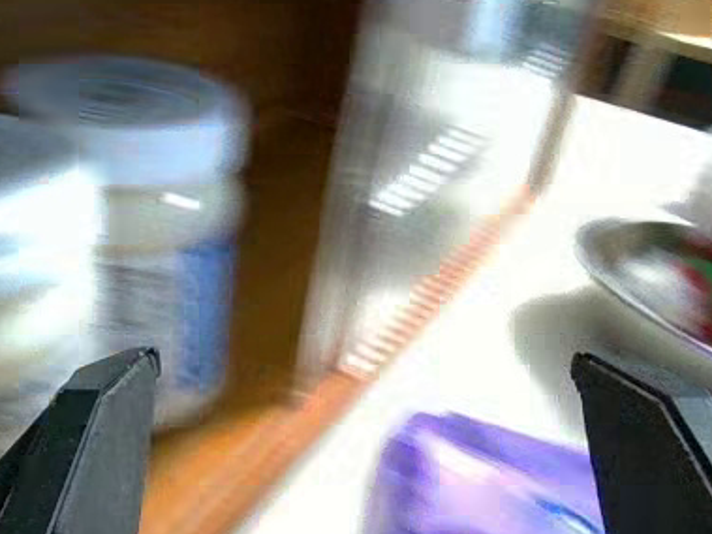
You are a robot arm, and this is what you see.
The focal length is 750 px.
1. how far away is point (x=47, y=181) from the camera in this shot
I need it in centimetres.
roughly 14.9 cm
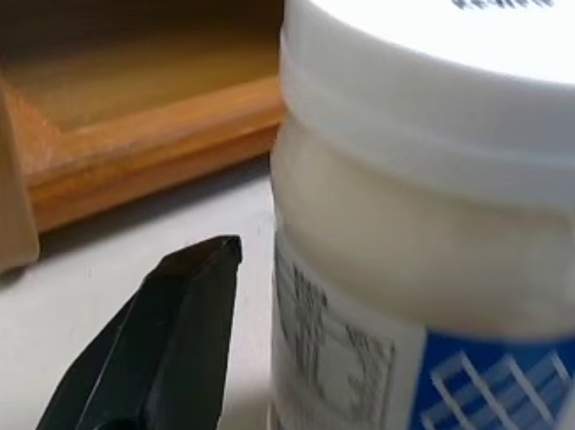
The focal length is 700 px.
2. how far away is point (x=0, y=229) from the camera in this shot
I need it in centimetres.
roughly 18.2 cm
